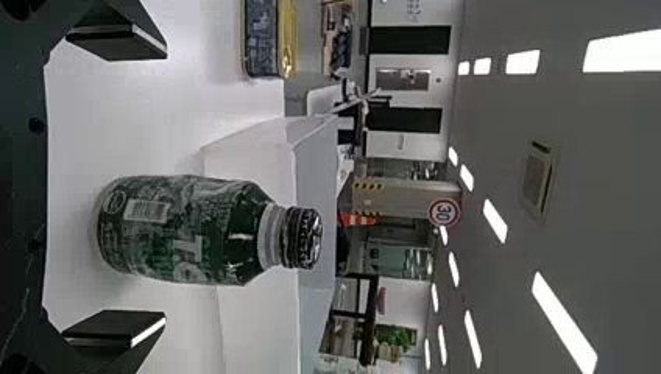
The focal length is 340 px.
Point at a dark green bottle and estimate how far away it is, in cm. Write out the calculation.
Position in the image: (189, 229)
Opposite edges: (94, 223), (319, 237)
Apparent size = √((319 - 94)² + (237 - 223)²) = 225 px
Physical size ≈ 13.7 cm
Distance from the camera = focal length · physical size / apparent size = 340 · 13.7 / 225 = 20.7 cm
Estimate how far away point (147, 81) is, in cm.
25.1
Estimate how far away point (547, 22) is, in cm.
417.8
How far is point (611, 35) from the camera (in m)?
2.863
